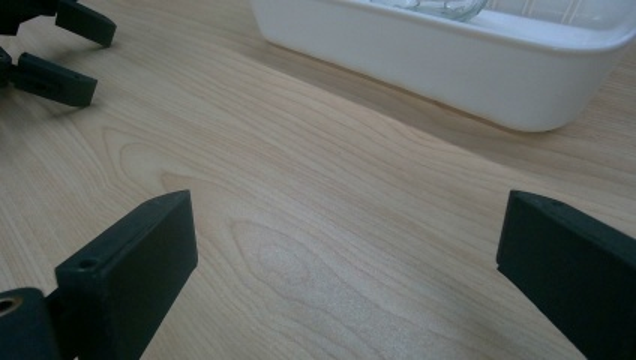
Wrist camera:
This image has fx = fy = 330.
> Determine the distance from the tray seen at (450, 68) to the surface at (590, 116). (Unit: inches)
3.0 in
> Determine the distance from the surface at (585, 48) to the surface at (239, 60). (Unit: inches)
8.1 in
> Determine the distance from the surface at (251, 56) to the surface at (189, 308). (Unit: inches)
7.4 in
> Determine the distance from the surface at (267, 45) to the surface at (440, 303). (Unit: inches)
8.7 in
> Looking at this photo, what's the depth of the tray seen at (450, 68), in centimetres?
15.5 cm
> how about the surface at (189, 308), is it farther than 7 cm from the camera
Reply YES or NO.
YES
